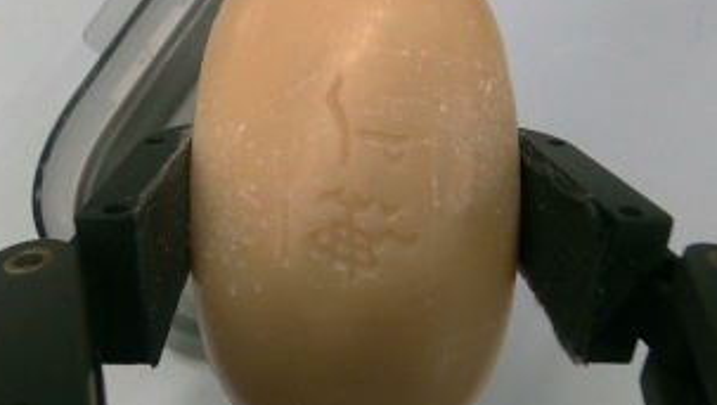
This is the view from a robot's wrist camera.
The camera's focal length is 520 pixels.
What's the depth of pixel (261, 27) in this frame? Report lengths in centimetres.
8.4
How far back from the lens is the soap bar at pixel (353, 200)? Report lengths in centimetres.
7.9
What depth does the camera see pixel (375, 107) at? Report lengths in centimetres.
7.9
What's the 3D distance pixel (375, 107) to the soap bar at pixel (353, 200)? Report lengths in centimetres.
1.5
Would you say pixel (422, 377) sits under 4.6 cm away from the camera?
No
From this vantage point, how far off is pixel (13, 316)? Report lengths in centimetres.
5.9
